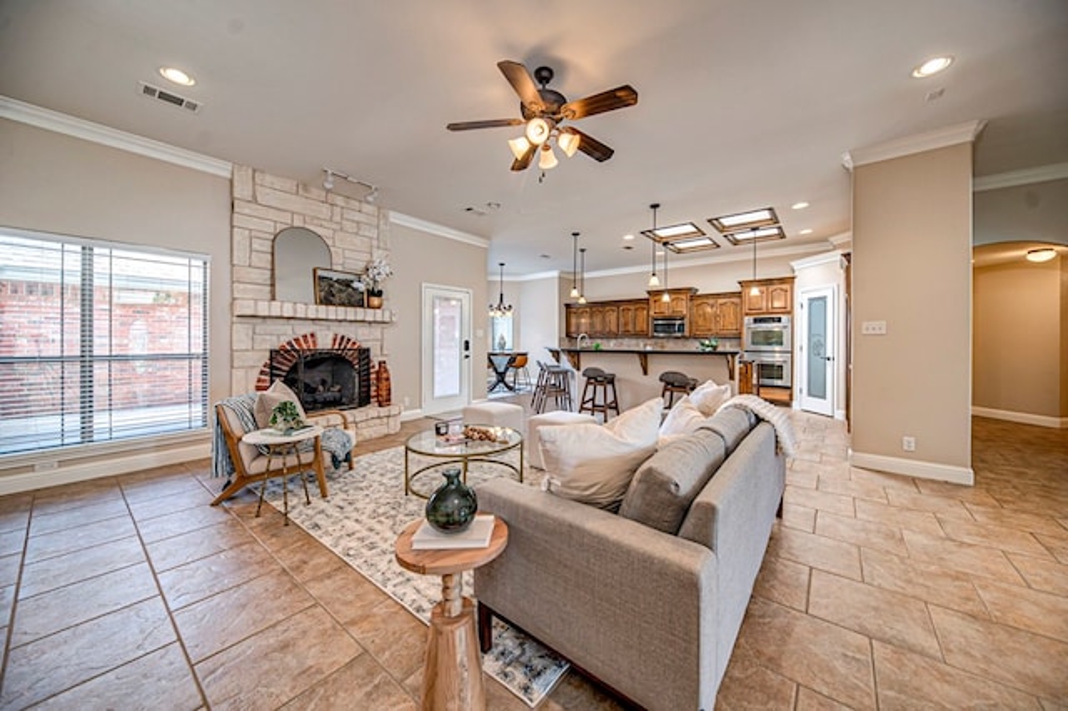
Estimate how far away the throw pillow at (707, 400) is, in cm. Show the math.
Edges: (698, 411), (727, 383)
Real size: about 27.8 cm
Size in pixels = sqrt((727 - 698)^2 + (411 - 383)^2) = 40 px
Focal length: about 390 px
Depth = focal length * real size / size in pixels = 390 * 27.8 / 40 = 271.1 cm
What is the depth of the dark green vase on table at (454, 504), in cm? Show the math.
Edges: (452, 467), (452, 533)
Real size: about 20.7 cm
Size in pixels = 533 - 467 = 66 px
Depth = focal length * real size / size in pixels = 390 * 20.7 / 66 = 122.3 cm
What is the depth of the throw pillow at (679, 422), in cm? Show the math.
Edges: (658, 445), (698, 409)
Real size: about 32.5 cm
Size in pixels = sqrt((698 - 658)^2 + (445 - 409)^2) = 54 px
Depth = focal length * real size / size in pixels = 390 * 32.5 / 54 = 234.7 cm
